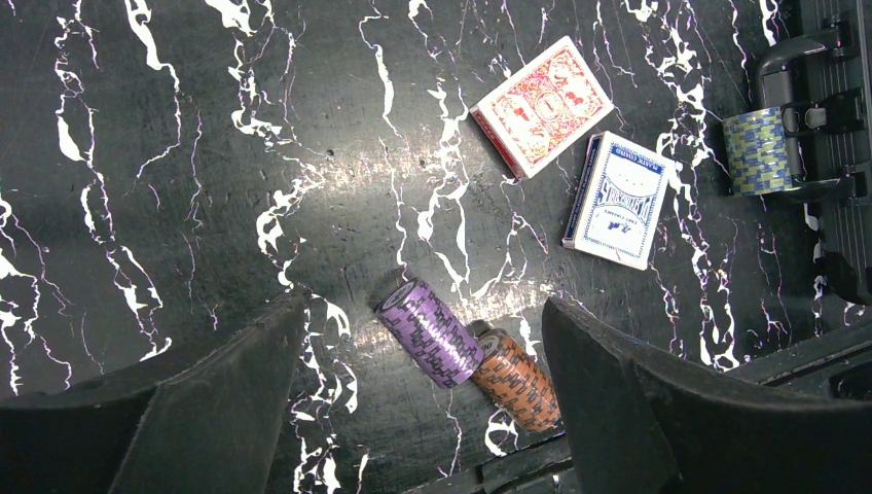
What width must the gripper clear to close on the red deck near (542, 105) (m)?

0.064 m

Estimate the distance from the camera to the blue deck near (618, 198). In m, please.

0.337 m

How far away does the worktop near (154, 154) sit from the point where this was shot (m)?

0.275 m

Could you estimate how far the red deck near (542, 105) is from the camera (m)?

0.319 m

